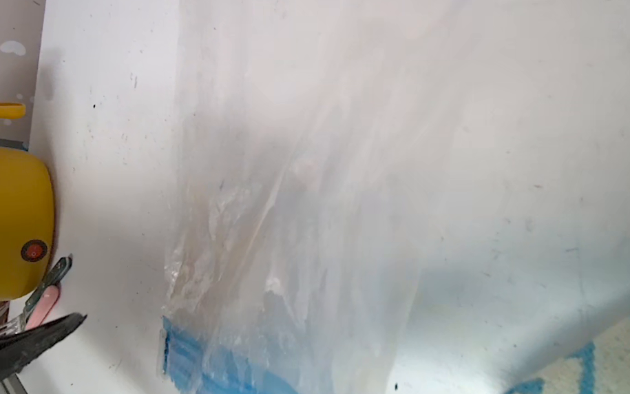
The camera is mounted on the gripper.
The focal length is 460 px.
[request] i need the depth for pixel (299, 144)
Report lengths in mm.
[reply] 258 millimetres
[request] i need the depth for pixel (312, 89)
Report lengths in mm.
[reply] 252 millimetres
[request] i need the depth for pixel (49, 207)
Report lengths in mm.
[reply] 528 millimetres
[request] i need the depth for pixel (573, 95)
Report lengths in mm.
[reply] 155 millimetres
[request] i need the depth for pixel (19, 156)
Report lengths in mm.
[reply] 541 millimetres
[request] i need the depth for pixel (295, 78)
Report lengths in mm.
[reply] 263 millimetres
